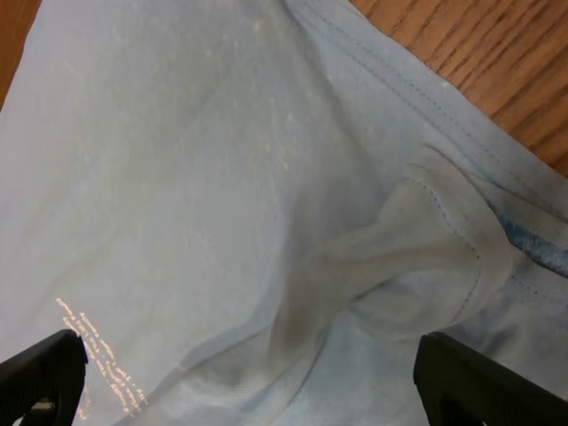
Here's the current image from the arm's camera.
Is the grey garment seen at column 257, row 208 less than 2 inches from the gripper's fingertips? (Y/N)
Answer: N
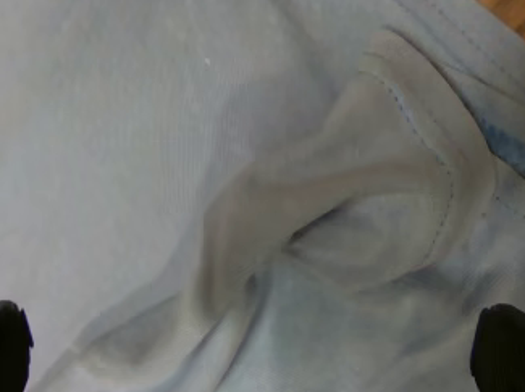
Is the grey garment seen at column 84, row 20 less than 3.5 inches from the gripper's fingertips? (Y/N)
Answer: N
